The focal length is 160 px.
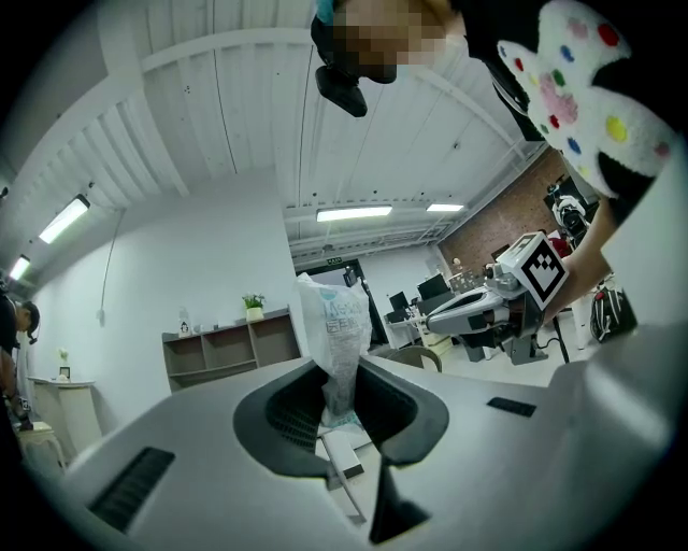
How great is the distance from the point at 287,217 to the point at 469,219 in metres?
5.160

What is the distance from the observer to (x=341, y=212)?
209.4 cm

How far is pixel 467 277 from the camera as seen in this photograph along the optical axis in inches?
79.22

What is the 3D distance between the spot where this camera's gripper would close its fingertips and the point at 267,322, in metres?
1.058

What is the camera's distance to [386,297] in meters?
4.135

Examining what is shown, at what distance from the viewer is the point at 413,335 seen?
3.925m

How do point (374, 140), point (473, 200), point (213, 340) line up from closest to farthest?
1. point (213, 340)
2. point (374, 140)
3. point (473, 200)

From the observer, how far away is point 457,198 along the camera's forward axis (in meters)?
3.487

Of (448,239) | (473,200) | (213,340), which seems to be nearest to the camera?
(213,340)

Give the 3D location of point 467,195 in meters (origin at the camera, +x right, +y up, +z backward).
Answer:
(3.275, 2.134, -3.425)

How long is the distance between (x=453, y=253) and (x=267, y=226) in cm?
564.5

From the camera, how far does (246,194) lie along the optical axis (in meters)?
1.336

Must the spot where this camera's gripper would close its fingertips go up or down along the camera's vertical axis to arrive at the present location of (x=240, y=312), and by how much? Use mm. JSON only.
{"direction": "down", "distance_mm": 197}

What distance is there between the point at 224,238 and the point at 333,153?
1.543 meters

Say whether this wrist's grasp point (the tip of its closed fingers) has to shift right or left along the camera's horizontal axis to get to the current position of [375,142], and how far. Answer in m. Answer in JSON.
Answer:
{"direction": "right", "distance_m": 0.393}

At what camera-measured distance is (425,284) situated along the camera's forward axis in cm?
258.7

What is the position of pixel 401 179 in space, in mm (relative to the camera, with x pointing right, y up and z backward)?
(984, 1639, -2427)

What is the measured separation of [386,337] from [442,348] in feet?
4.836

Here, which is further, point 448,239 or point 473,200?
point 448,239

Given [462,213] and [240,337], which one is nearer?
[240,337]

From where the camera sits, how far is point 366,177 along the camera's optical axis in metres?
2.190

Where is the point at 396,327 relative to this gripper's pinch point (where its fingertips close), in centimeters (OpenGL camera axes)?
(130.4, -124.3, -371.9)

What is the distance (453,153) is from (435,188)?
2.973 ft

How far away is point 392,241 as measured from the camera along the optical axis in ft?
14.678

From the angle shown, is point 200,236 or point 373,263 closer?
point 200,236

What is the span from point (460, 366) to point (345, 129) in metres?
3.310

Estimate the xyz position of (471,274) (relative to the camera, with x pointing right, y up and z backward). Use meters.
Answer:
(1.839, 0.011, -1.980)
